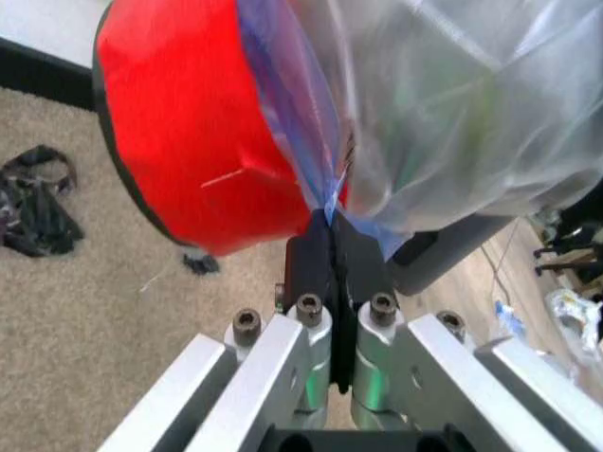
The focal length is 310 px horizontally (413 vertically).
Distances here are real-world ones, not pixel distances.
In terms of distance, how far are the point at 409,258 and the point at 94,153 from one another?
669 mm

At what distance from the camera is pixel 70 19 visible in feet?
1.18

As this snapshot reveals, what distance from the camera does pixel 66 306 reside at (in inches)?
12.85

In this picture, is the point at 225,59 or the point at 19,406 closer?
the point at 225,59

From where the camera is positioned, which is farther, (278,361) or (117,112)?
(117,112)

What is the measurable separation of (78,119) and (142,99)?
318 mm

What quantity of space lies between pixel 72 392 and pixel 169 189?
0.717 feet

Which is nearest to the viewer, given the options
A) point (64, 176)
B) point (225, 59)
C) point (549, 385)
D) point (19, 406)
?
point (549, 385)

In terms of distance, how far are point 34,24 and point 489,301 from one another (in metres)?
1.50

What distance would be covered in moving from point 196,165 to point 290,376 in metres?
0.14

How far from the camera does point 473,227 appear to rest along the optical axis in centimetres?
69.6

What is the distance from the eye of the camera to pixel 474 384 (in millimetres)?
64

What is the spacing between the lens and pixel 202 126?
181mm

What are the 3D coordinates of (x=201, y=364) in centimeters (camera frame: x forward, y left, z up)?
(7.3, 2.4, -2.5)

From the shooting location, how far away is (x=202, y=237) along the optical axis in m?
0.23

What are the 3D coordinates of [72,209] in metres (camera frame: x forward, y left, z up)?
(0.370, 0.279, 0.015)

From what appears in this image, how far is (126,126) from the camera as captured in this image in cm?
20.1

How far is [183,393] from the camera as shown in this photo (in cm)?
6.7

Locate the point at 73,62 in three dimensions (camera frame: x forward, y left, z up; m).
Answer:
(0.392, 0.294, 0.159)

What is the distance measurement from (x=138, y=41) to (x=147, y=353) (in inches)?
10.86

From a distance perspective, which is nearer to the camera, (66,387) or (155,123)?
(155,123)

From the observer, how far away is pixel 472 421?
6.1 cm

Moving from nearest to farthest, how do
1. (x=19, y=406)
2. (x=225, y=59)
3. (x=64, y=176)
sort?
(x=225, y=59), (x=19, y=406), (x=64, y=176)
